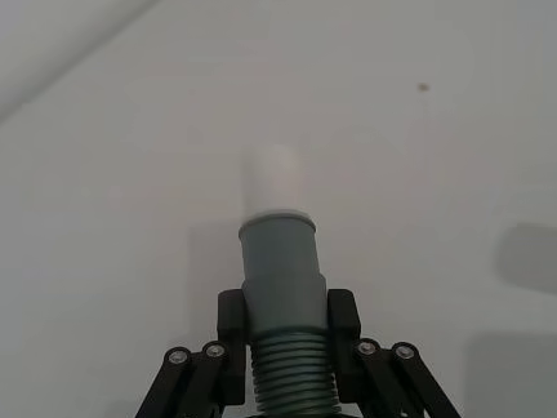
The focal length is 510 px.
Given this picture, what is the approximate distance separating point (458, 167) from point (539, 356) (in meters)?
0.074

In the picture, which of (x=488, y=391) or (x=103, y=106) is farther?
(x=103, y=106)

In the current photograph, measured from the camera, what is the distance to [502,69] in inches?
8.70

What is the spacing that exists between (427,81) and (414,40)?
0.027 m

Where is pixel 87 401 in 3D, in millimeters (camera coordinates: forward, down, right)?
(153, 60, -60)

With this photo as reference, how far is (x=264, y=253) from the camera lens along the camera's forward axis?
15.6 cm

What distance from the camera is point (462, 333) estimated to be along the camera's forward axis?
0.157 meters

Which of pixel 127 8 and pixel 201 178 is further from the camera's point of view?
pixel 127 8

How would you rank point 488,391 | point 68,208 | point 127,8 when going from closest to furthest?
point 488,391 < point 68,208 < point 127,8

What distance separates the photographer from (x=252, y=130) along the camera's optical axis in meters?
0.211

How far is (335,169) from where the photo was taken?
0.196 m

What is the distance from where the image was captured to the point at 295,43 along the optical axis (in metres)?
0.238

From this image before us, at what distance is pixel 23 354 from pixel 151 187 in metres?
0.075

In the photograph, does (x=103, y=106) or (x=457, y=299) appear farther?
(x=103, y=106)

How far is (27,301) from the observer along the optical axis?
0.174m

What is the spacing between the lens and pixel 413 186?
19.0cm

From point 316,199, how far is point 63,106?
0.400 feet

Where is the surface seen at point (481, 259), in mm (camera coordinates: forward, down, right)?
(171, 17, 68)

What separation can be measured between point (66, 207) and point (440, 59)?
168 mm

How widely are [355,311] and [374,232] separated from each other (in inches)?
1.55

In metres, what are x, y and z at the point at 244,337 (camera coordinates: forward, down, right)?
(0.143, 0.037, -0.010)

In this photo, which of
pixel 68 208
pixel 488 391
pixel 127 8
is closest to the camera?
pixel 488 391

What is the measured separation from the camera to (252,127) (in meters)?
0.212
